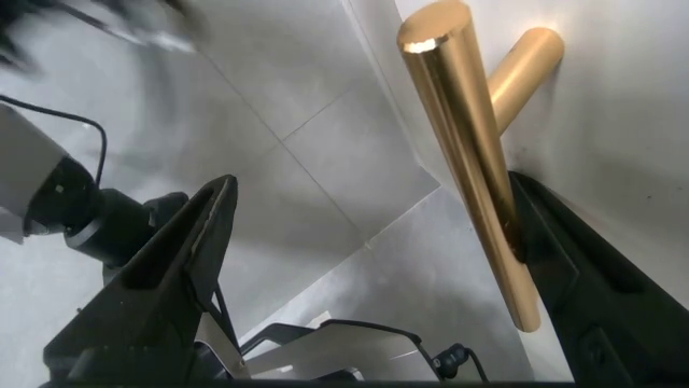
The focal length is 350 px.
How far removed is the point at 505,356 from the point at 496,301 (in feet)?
0.324

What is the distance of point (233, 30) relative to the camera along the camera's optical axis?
54.0cm

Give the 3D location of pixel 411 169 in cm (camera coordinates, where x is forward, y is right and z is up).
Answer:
(82.1, 16.0, 5.3)

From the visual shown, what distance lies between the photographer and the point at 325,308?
91.1 centimetres

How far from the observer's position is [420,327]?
744 millimetres

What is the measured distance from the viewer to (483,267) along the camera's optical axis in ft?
2.370

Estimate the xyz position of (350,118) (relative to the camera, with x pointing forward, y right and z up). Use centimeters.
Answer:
(68.9, 1.4, 14.6)

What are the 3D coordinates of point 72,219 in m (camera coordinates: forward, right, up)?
(0.356, -0.277, -0.027)

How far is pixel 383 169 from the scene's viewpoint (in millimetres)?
794

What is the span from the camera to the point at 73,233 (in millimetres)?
363

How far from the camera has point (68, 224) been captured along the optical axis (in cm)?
35.6

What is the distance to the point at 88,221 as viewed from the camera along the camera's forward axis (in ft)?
1.208

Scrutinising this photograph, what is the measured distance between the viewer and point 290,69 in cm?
60.0
